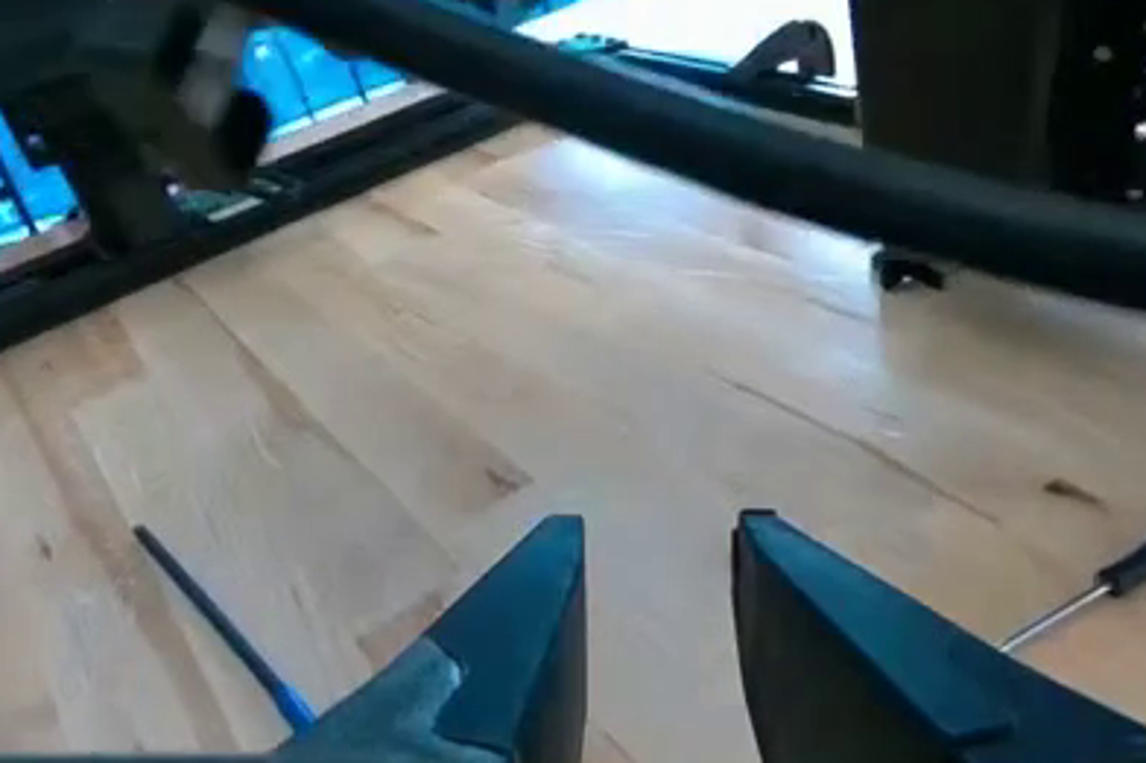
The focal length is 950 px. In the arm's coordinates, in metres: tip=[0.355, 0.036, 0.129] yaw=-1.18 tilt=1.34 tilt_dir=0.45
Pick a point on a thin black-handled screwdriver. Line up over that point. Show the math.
Thin black-handled screwdriver: pixel (1129, 565)
Spot straight below the gripper: below the picture
Error right in the picture ~ 0.118 m
Error up in the picture ~ 0.114 m
Picture right, in the arm's axes = (cos(yaw), sin(yaw)) = (cos(-1.18), sin(-1.18)) = (0.381, -0.925)
Picture up, in the arm's axes = (-sin(yaw), cos(yaw)) = (0.925, 0.381)
Move = error right * picture right + error up * picture up = 0.118 * (0.381, -0.925) + 0.114 * (0.925, 0.381) = (0.150, -0.066) m
Target = tip + move = (0.355, 0.036) + (0.150, -0.066) = (0.505, -0.030) m
Distance to move = sqrt(0.150**2 + (-0.066)**2) = 0.164 m
Lined up to begin with (within 0.02 m)? 0.164 >= 0.02, so no
